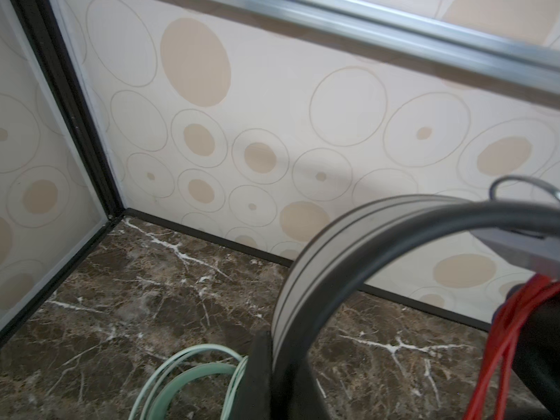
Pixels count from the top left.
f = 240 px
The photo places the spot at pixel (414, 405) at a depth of 39 centimetres.
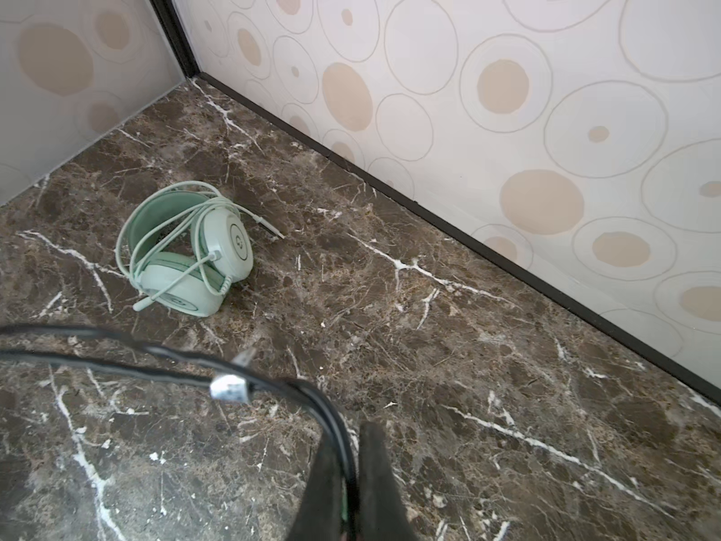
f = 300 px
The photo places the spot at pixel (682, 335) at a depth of 43 centimetres.
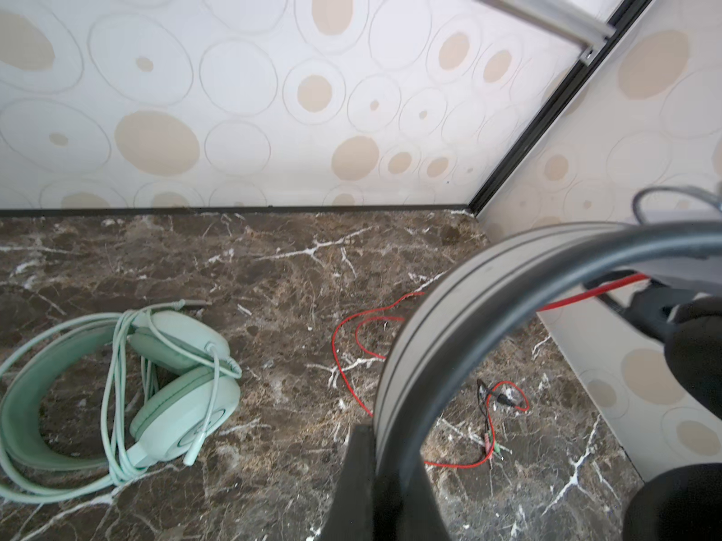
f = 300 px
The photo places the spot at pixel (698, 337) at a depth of 10 centimetres.
